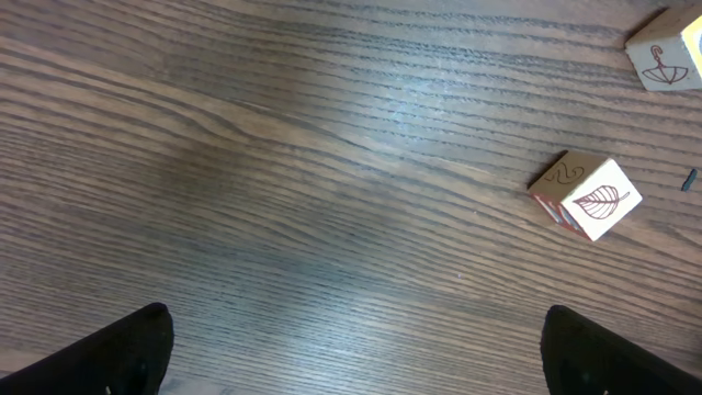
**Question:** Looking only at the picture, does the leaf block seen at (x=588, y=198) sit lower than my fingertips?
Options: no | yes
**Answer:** no

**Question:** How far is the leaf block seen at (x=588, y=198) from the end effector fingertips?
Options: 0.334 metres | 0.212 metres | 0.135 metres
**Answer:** 0.135 metres

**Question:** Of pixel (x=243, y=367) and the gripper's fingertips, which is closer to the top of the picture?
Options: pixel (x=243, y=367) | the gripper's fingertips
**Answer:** the gripper's fingertips

